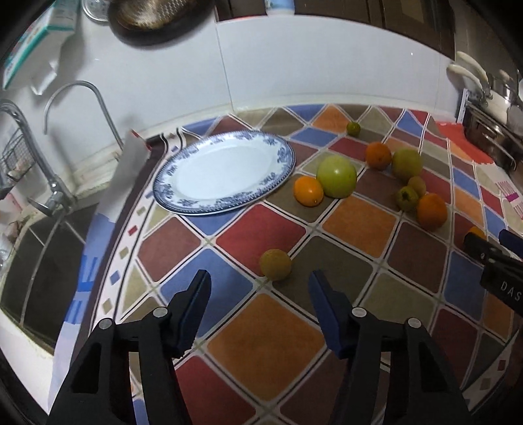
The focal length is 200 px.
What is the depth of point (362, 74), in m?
0.313
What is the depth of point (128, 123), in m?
0.345
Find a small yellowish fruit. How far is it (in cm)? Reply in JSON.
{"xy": [275, 264], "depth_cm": 15.5}
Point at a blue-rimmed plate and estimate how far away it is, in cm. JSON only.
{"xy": [226, 172], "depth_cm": 28.5}
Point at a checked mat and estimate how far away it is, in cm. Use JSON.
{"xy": [268, 340], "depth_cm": 13.3}
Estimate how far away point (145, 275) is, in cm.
18.5
